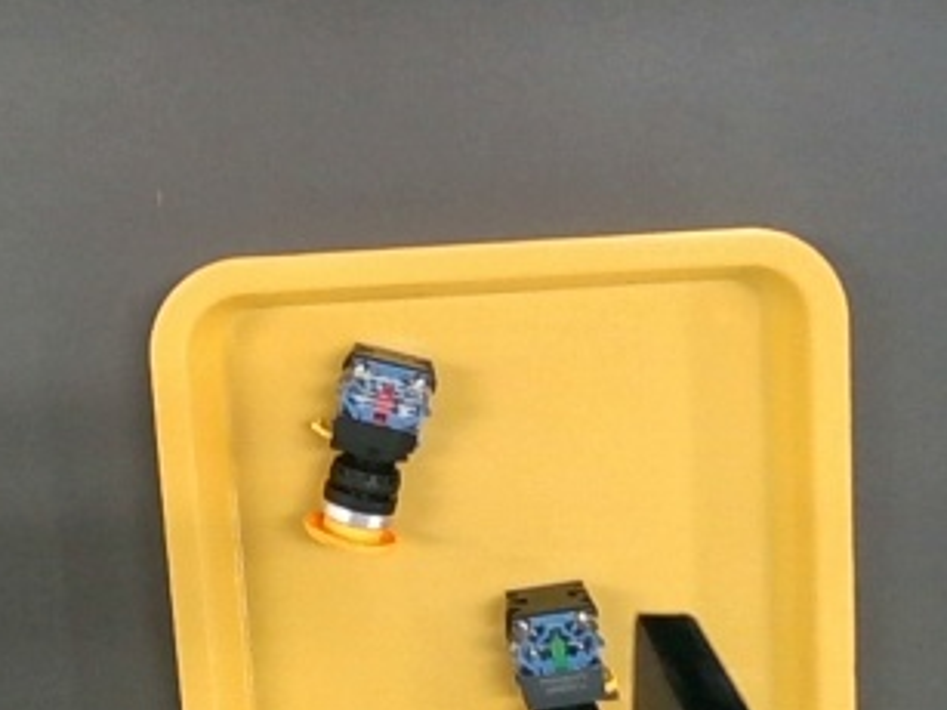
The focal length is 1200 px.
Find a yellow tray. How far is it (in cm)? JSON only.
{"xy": [643, 402], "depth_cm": 48.5}
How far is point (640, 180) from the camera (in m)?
0.477
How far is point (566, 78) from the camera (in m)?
0.473
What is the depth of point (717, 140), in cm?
47.3
